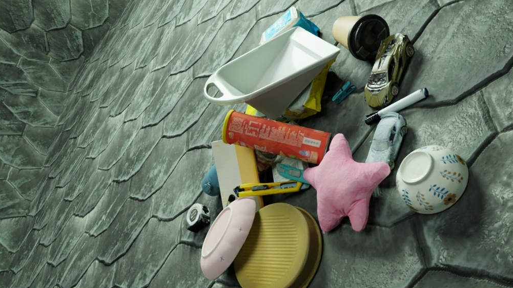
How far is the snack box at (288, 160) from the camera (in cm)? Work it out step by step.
Opposite edges: (294, 122), (301, 189)
Actual span parallel to the image plane ≈ 15.1 cm
Span in pixels = √((301 − 294)² + (189 − 122)²) = 67 px
Focal length ≈ 470 px
Depth = focal length × actual span ÷ span in pixels = 470 × 15.1 ÷ 67 = 105.9 cm
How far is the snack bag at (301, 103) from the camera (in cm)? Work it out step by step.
Opposite edges: (246, 109), (334, 61)
Actual span parallel to the image plane ≈ 23.9 cm
Span in pixels = √((334 − 246)² + (109 − 61)²) = 100 px
Depth = focal length × actual span ÷ span in pixels = 470 × 23.9 ÷ 100 = 112.3 cm
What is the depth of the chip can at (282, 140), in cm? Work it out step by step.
Opposite edges: (223, 124), (327, 149)
Actual span parallel to the image plane ≈ 21.8 cm
Span in pixels = √((327 − 223)² + (149 − 124)²) = 107 px
Depth = focal length × actual span ÷ span in pixels = 470 × 21.8 ÷ 107 = 95.8 cm
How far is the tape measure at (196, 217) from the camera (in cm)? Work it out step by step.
Opposite edges: (195, 203), (195, 232)
Actual span parallel to the image plane ≈ 7.6 cm
Span in pixels = 232 − 203 = 29 px
Depth = focal length × actual span ÷ span in pixels = 470 × 7.6 ÷ 29 = 123.2 cm
